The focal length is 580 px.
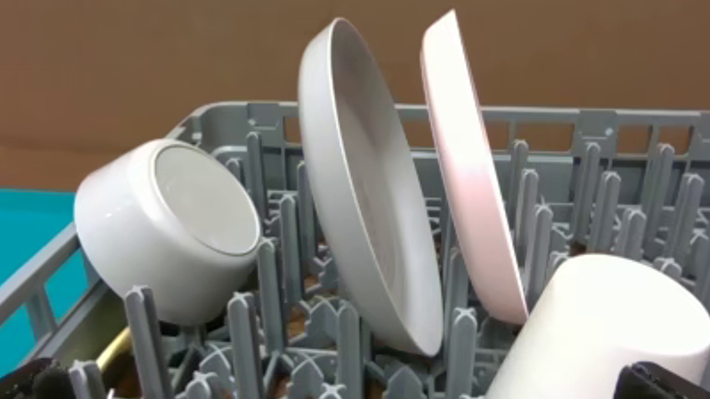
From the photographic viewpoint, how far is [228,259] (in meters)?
0.324

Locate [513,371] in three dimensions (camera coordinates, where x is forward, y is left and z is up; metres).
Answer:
(0.231, -0.062, -0.068)

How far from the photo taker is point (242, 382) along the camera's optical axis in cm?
28.7

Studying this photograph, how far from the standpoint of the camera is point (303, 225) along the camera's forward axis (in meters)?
0.447

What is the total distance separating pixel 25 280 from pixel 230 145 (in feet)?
0.873

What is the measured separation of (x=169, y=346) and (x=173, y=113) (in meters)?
0.379

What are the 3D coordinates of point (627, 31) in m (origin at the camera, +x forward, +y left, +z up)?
(0.534, -0.252, 0.156)

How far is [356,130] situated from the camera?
1.146 feet

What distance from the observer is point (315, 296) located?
1.313 ft

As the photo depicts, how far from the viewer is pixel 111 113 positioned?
2.206 ft

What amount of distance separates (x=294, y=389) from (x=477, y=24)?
1.281 ft

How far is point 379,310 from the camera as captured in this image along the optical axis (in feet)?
0.828

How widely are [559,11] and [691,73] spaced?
0.448 feet

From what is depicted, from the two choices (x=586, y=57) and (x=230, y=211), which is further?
(x=586, y=57)

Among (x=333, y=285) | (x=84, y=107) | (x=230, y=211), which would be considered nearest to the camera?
(x=230, y=211)

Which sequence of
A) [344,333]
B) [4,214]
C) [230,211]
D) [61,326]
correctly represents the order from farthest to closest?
[4,214] → [230,211] → [61,326] → [344,333]

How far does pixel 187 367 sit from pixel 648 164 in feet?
1.275

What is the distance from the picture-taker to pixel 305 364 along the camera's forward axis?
1.074 feet

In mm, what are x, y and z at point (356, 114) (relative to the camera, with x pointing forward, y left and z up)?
(349, -1, 51)

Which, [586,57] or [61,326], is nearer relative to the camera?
[61,326]

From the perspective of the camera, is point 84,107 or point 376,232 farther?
point 84,107

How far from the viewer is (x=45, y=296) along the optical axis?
0.287 m

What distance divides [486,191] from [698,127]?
309 mm
